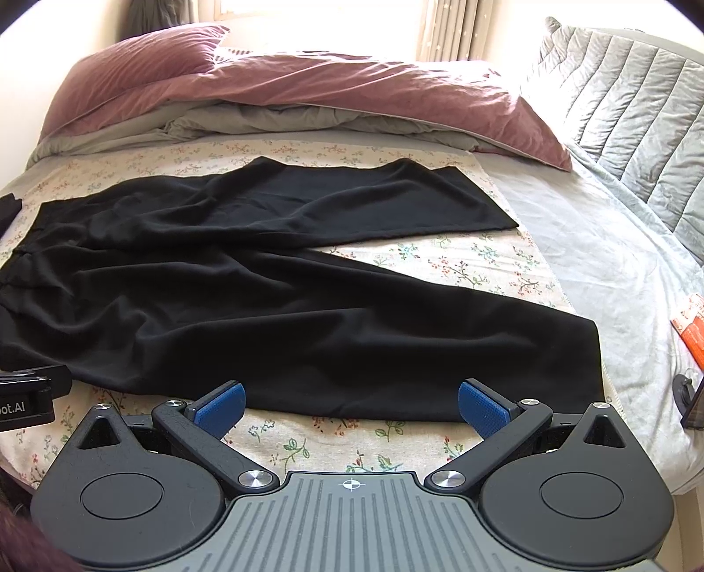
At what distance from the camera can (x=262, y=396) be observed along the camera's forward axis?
0.883ft

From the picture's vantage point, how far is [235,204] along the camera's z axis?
1.539 feet

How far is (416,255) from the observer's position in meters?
0.431

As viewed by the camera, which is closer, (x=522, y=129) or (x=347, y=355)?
(x=347, y=355)

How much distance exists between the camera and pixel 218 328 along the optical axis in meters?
0.281

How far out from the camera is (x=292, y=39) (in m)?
1.817

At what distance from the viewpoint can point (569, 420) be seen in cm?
7.6

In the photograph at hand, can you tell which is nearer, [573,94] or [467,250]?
[467,250]

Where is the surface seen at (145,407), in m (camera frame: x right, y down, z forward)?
(-0.192, 0.096, 0.246)

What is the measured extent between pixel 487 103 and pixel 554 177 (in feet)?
0.913

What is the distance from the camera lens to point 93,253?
0.344 meters

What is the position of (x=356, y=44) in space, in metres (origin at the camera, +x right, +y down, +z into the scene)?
(0.018, -1.910, 1.872)

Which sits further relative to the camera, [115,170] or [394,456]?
[115,170]

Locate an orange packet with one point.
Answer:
(693,330)

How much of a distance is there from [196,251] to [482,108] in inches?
30.79

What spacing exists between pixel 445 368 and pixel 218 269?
0.266m

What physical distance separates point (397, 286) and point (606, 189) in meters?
0.899

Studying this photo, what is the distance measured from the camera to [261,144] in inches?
25.91

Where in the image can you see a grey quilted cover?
(624, 115)
